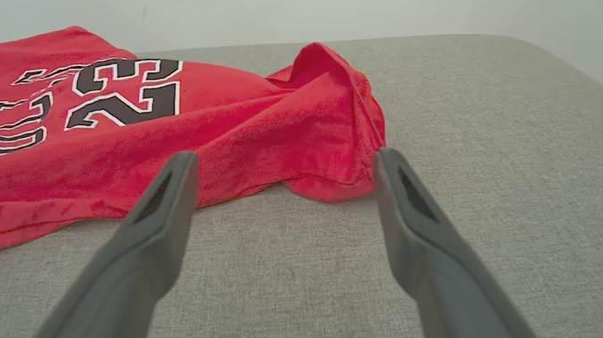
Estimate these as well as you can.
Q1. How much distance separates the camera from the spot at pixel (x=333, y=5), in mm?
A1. It's about 652 mm away.

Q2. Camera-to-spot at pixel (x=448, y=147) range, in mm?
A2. Looks like 309 mm.

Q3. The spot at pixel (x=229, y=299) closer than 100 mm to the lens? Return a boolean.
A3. False

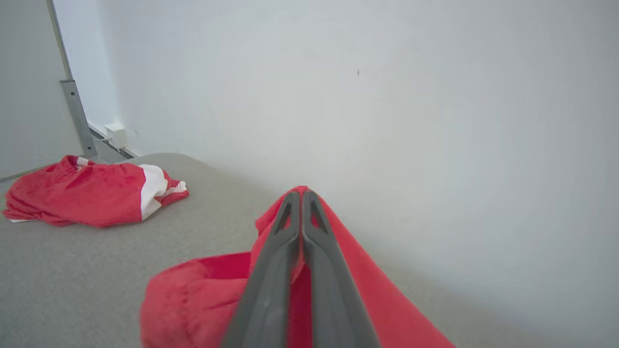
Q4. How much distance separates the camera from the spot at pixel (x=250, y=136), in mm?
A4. It's about 596 mm away.

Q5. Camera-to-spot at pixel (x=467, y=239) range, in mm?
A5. Looks like 441 mm.

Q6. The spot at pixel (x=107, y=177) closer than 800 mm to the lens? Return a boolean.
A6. True

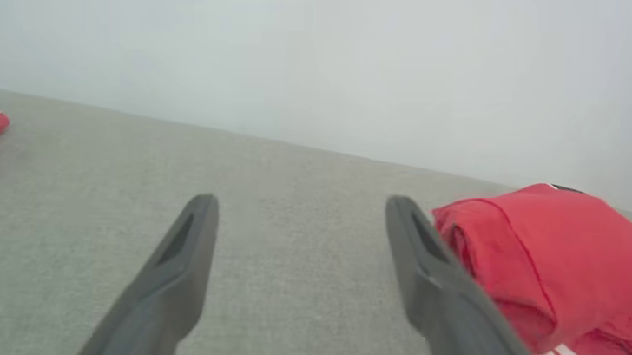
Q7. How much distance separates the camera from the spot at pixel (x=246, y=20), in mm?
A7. It's about 542 mm away.

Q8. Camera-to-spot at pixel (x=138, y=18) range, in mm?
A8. Looks like 513 mm.

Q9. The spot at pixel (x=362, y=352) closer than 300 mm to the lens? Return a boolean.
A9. True

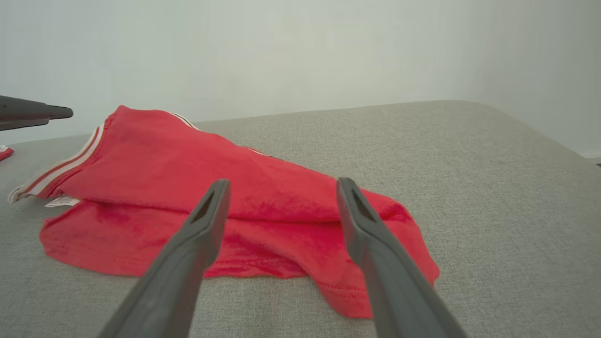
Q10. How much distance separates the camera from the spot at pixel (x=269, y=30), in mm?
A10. It's about 565 mm away.

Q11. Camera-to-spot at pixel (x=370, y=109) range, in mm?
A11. Looks like 465 mm.

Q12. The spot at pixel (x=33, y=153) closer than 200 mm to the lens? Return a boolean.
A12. False

